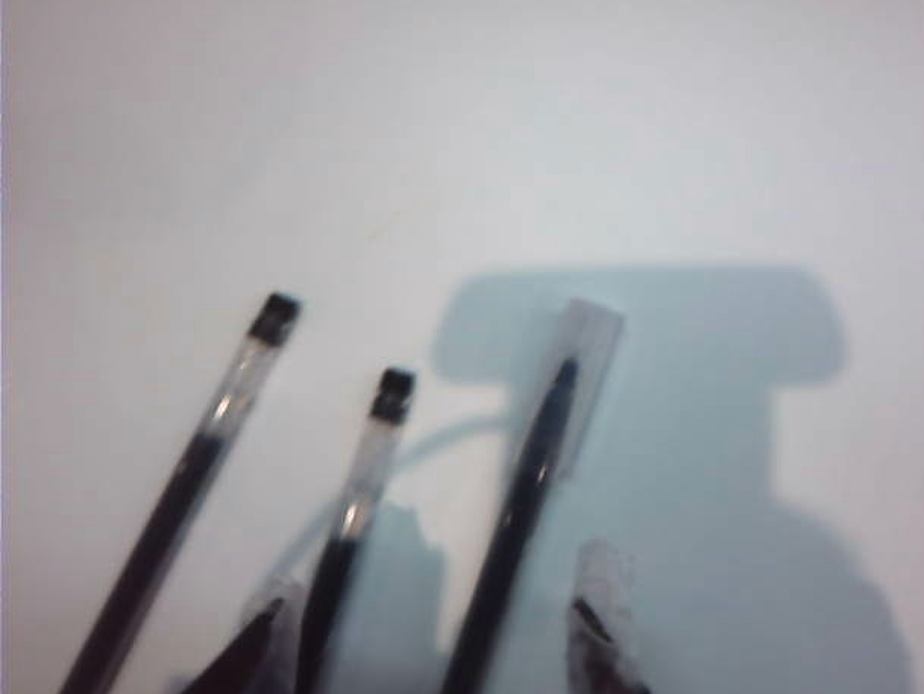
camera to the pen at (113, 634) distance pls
About 0.157 meters
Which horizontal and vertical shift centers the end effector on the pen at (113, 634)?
Left by 0.078 meters / down by 0.056 meters
